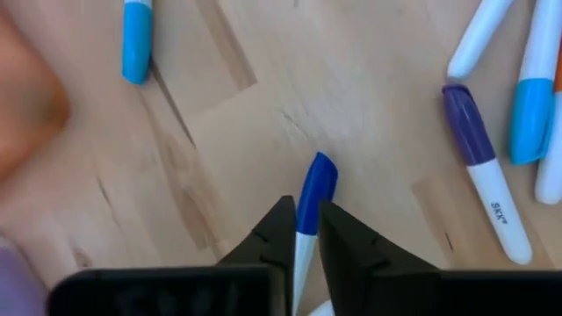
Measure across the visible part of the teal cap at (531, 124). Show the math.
Physical span ≈ 3.7 cm
Edges: (528, 161), (536, 78)
Apparent span = sqrt((536 - 528)^2 + (161 - 78)^2) = 83 px
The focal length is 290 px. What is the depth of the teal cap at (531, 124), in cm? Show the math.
Depth = focal length * physical span / apparent span = 290 * 3.7 / 83 = 12.9 cm
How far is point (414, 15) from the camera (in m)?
0.136
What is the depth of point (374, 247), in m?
0.068
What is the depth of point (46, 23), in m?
0.152
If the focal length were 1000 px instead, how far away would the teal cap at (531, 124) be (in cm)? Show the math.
Depth = focal length * physical span / apparent span = 1000 * 3.7 / 83 = 44.6 cm
